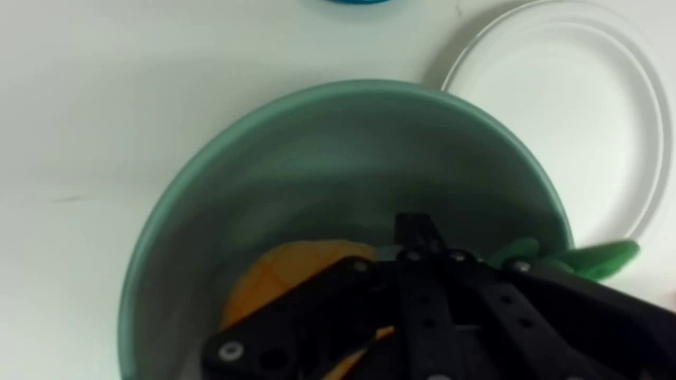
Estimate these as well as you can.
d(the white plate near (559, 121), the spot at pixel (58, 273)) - 29cm.
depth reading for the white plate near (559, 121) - 24cm.
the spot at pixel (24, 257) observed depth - 19cm.
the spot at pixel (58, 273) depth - 19cm.
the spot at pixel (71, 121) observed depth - 19cm.
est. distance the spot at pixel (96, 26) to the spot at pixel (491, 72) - 21cm.
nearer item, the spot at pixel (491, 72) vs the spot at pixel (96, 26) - The spot at pixel (96, 26).
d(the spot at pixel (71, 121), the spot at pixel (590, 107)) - 29cm.
